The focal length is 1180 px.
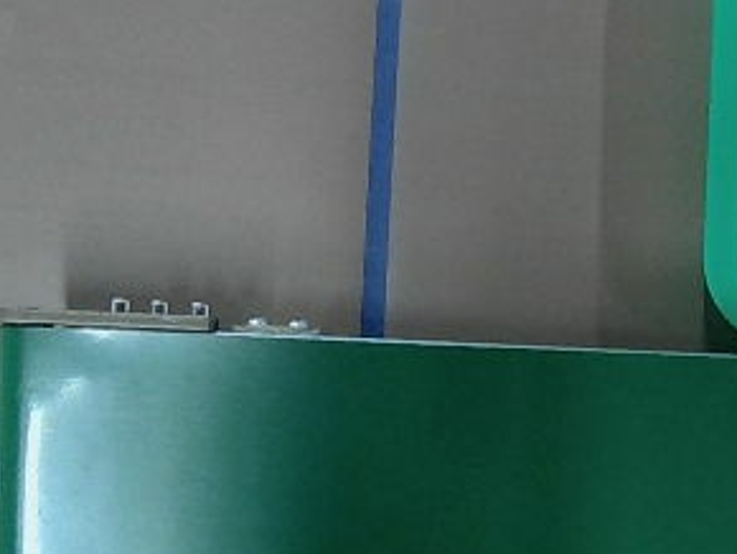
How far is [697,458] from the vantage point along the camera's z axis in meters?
0.424

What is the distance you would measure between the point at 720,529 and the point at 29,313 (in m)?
0.263

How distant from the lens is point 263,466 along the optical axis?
1.375 feet

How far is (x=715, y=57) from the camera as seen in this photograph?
0.475 meters

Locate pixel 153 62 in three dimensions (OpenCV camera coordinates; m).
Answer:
(-0.089, -0.089, 0.498)

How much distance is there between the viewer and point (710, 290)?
0.503 metres

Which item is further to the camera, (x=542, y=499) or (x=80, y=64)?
(x=80, y=64)

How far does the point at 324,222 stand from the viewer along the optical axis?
0.498 metres

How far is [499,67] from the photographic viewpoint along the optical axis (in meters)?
0.504

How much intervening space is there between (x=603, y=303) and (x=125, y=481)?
214 millimetres

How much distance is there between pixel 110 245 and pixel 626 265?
0.714 ft

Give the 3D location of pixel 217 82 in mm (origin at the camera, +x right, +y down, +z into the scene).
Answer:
(-63, -80, 499)

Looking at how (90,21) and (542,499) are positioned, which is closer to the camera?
(542,499)

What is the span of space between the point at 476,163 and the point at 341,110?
6.1 centimetres

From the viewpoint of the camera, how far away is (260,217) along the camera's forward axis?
1.631ft

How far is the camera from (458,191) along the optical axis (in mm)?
501

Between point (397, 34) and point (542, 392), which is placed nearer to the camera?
point (542, 392)

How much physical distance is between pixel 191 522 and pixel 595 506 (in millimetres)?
147

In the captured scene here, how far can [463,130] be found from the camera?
0.502m

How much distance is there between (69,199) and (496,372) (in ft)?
0.644

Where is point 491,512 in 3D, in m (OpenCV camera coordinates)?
(0.045, 0.085, 0.421)
